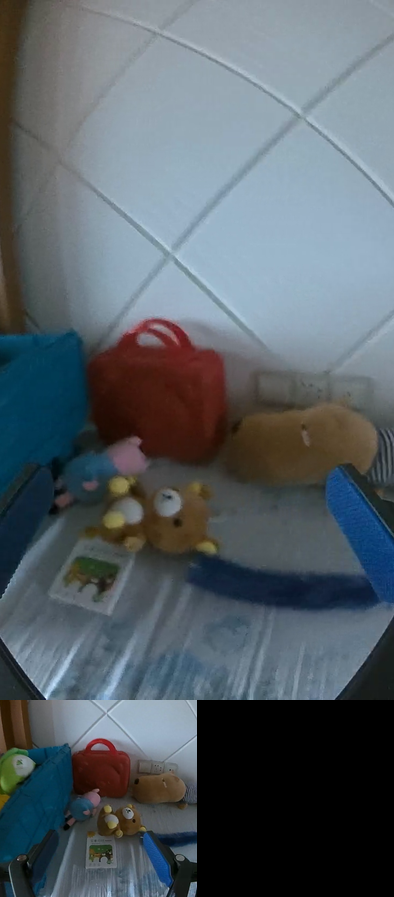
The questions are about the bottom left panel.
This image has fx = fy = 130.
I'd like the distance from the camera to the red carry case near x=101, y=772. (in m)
0.588 m.
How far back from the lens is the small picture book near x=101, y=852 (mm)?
432 mm.
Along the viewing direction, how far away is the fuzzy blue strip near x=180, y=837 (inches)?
17.3 in.
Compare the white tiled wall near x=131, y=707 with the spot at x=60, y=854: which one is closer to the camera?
The spot at x=60, y=854.
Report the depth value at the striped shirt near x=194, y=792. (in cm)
56.8 cm.
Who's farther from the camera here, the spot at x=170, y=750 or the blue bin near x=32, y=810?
The spot at x=170, y=750.
